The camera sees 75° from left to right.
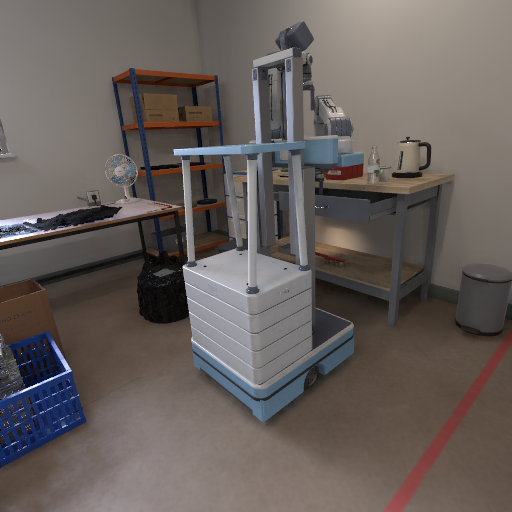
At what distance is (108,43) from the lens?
10.108 feet

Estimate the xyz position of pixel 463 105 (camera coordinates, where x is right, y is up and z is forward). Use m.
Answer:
(1.241, 0.900, 2.003)

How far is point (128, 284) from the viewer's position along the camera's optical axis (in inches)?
119.24

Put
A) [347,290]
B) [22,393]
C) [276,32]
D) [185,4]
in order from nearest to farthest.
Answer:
[22,393]
[347,290]
[276,32]
[185,4]

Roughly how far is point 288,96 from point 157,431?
59.61 inches

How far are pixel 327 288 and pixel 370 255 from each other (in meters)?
0.426

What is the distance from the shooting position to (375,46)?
2.290 m

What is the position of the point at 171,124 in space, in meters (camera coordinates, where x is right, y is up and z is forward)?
(-0.798, 1.242, 3.164)

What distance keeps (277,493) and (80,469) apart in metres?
0.766

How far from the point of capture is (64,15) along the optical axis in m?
2.823

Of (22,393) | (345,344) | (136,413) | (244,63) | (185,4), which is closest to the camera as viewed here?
(22,393)

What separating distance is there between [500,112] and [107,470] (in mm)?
2605

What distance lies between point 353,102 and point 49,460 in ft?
9.097

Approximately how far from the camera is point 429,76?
2.096m

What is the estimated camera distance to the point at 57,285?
3111 millimetres

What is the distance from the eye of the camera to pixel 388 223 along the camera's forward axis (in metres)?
2.557

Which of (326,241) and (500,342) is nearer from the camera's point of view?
(500,342)

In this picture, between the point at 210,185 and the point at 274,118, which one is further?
the point at 210,185

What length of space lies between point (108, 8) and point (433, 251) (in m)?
3.445

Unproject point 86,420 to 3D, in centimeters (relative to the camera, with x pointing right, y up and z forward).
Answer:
(-77.4, -75.2, 153.0)

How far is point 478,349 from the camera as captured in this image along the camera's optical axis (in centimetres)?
184.2

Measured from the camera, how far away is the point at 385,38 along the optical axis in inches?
87.77

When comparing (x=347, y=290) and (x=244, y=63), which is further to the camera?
(x=244, y=63)
